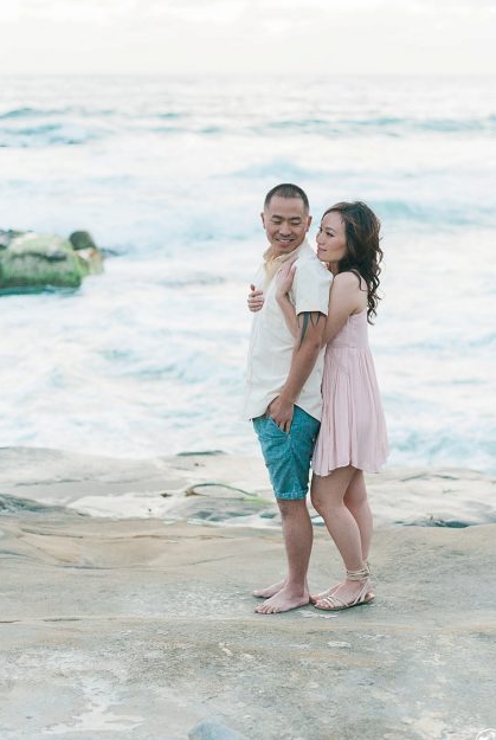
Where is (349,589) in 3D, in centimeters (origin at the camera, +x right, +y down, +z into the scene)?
(38, 83, 420)

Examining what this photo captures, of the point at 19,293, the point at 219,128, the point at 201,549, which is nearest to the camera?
the point at 201,549

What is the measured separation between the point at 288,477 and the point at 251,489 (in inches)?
121

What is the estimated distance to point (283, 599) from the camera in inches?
164

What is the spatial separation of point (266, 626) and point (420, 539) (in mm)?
1638

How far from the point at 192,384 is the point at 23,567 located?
7005 millimetres

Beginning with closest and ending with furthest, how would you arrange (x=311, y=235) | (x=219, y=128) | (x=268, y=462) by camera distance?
(x=268, y=462) < (x=311, y=235) < (x=219, y=128)

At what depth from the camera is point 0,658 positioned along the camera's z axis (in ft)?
11.1

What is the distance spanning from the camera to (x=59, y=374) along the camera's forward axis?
12.0 m

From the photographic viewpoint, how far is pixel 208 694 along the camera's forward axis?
10.3ft

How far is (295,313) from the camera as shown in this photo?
13.1ft

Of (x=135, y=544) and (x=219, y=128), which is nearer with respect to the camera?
(x=135, y=544)

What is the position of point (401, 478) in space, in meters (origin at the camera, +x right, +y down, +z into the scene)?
(1.00, 0.71, 7.23)

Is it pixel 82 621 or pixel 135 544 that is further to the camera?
pixel 135 544

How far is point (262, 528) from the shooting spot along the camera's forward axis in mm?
6094

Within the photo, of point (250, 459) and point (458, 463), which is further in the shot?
point (458, 463)

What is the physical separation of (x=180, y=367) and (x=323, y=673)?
8.96m

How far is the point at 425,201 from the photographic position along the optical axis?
932 inches

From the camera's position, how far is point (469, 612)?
4180 millimetres

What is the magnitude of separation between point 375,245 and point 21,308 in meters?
11.1

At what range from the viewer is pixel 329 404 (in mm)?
4067

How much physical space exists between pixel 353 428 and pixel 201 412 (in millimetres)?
6672

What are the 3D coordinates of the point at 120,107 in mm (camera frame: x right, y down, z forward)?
(-3987, -8193, 34210)
